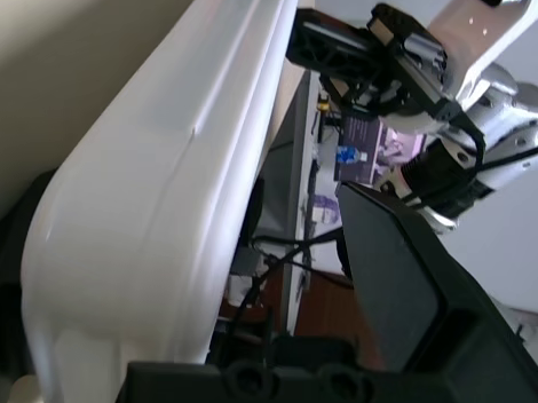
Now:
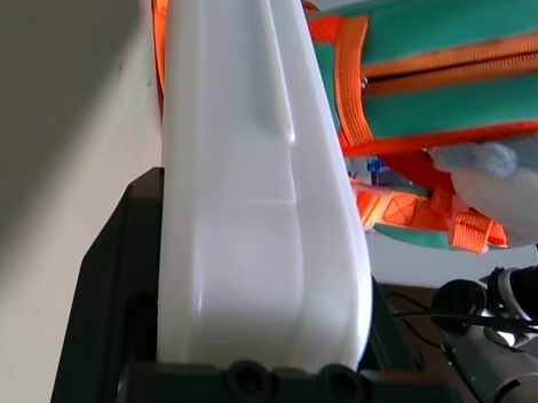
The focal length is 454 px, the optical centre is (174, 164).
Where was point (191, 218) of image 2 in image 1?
moved
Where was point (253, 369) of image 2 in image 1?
on the gripper
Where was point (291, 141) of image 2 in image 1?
moved
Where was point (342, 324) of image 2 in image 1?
moved
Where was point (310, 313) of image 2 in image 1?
moved
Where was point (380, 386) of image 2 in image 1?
on the gripper
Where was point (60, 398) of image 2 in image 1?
on the gripper
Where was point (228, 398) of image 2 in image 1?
on the gripper
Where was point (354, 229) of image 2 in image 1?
on the gripper
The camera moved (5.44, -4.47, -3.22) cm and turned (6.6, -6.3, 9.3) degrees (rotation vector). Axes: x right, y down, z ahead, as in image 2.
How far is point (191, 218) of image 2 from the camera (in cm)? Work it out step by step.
Match in image 1: it moved, so can't triangulate
Depth ~ 7.6 cm
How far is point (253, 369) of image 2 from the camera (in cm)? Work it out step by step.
Match in image 1: it moves with the camera, so can't triangulate
Depth ~ 6.2 cm
